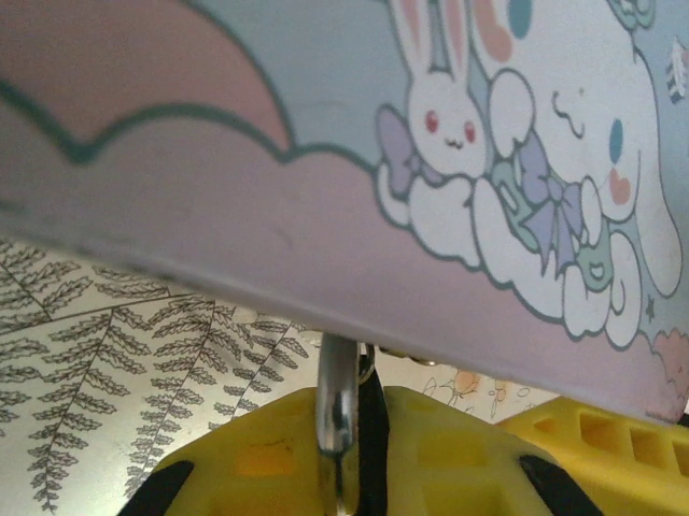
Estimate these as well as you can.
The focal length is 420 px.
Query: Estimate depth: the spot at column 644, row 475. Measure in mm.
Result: Roughly 100 millimeters.
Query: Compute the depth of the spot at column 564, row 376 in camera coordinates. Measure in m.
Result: Roughly 0.075 meters.
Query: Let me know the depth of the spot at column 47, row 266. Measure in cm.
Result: Roughly 8.9 centimeters.
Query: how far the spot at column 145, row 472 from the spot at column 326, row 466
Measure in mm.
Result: Roughly 61 millimeters.
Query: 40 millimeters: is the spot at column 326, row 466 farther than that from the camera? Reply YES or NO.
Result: YES.
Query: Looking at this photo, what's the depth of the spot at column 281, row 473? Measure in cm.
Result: Roughly 6.1 centimeters.
